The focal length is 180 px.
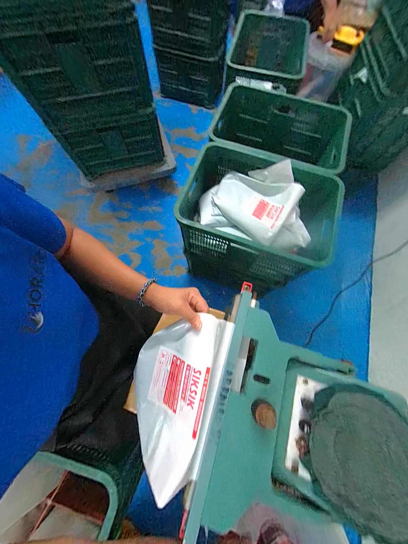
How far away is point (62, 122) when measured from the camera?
33.48 inches

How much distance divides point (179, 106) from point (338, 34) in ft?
3.77

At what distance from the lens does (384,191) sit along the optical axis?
107.2cm

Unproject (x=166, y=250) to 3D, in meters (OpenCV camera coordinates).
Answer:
(-0.242, -0.135, 1.188)

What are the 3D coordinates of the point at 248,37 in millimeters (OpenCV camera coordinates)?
(280, -1481, 1157)

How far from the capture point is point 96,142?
0.96 metres

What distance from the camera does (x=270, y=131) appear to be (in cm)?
94.5

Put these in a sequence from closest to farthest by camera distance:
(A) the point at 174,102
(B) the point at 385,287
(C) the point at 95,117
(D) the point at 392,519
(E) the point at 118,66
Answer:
(D) the point at 392,519, (E) the point at 118,66, (C) the point at 95,117, (B) the point at 385,287, (A) the point at 174,102

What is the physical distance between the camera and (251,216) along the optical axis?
27.27 inches

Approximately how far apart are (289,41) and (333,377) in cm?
196.8

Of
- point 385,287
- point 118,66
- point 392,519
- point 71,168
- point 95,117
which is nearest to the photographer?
point 392,519

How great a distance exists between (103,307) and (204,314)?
0.22 metres

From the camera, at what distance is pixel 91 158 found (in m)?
1.03

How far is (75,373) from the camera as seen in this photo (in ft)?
0.92

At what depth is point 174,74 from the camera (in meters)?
1.48

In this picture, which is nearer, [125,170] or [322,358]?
[322,358]

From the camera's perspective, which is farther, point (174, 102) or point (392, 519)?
point (174, 102)

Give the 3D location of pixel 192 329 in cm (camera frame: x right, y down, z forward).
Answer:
(-2.0, 10.4, 32.4)

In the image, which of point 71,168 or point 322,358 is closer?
point 322,358

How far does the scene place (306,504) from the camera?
0.26 meters

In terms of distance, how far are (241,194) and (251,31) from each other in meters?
1.29

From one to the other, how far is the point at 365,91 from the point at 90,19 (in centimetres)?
123.6

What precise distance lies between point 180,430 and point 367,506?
0.838ft
